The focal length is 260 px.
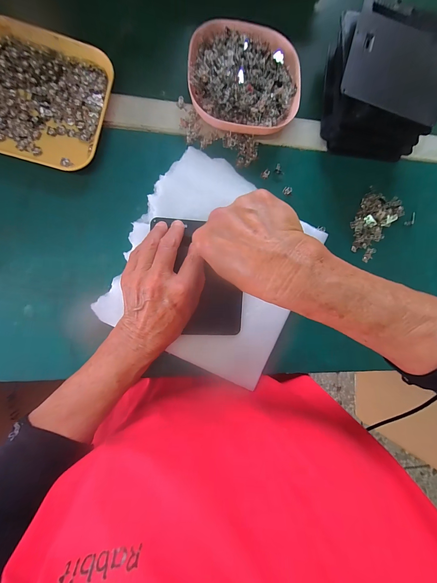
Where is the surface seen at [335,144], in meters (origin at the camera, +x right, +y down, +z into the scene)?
(0.154, -0.193, 0.339)

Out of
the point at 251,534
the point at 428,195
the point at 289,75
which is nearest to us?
the point at 251,534

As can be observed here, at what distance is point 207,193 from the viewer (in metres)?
0.319

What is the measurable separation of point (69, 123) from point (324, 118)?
312mm

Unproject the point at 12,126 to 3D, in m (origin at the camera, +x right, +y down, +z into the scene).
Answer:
(-0.231, -0.185, 0.289)

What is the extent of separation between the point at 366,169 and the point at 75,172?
378 mm

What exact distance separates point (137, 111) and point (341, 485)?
1.374 feet

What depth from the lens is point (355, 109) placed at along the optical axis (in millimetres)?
287

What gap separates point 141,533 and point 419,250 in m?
0.455

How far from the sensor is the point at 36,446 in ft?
0.791

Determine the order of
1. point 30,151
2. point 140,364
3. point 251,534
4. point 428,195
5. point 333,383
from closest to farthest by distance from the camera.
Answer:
point 251,534, point 140,364, point 30,151, point 428,195, point 333,383

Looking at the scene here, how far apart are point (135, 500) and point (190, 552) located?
53mm

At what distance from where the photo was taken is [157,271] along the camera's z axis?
0.248 metres

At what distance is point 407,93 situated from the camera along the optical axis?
0.284 meters

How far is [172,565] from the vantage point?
0.150m

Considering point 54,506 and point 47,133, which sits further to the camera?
point 47,133

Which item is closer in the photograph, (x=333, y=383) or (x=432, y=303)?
(x=432, y=303)

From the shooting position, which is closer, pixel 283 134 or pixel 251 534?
pixel 251 534

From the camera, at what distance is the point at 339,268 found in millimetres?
195

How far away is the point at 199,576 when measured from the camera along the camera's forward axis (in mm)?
142

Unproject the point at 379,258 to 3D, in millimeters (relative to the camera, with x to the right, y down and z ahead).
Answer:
(227, -47, 364)

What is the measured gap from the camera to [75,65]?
29.8 cm

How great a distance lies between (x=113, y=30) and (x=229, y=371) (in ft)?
1.449
